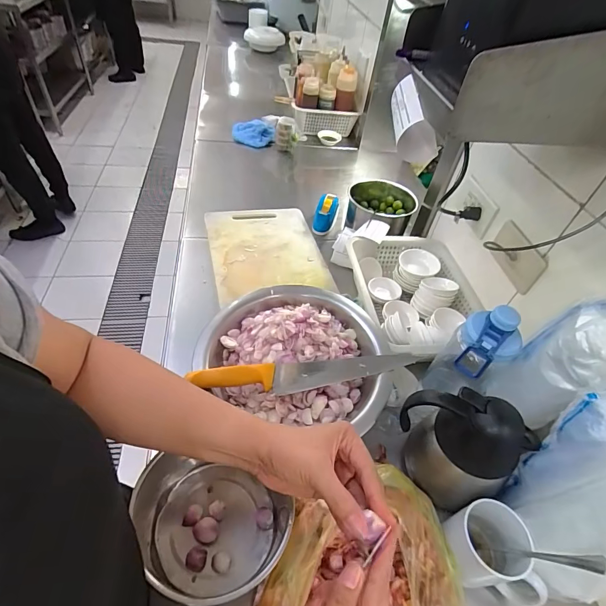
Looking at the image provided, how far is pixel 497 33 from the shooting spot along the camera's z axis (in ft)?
1.16

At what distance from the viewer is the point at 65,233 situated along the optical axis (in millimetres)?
2091

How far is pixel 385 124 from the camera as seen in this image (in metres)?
1.30

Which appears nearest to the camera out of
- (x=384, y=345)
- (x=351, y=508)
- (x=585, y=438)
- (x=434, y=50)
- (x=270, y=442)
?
(x=351, y=508)

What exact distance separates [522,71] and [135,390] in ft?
1.58

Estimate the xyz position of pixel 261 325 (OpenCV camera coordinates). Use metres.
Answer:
(-0.070, 0.038, 0.624)

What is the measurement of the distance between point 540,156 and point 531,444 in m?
0.42

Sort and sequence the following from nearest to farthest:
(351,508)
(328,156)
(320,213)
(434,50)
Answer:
(351,508), (434,50), (320,213), (328,156)

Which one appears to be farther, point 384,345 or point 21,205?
point 21,205

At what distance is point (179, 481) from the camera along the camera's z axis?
20.10 inches

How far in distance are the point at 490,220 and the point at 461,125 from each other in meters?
0.37

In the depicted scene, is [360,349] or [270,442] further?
[360,349]

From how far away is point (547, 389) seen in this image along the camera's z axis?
0.49 m

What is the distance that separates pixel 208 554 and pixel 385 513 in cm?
28.6

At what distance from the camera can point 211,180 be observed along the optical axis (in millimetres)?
1360

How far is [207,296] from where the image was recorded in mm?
809

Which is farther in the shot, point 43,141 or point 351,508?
point 43,141

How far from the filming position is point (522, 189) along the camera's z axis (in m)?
0.62

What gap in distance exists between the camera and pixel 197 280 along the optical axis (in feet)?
2.65

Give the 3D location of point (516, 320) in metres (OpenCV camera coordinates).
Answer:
(0.285, 0.023, 0.489)

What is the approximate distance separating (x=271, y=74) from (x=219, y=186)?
38.84 inches

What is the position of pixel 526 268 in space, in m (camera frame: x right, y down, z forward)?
(0.366, -0.056, 0.601)

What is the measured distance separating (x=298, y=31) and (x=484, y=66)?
7.333 ft
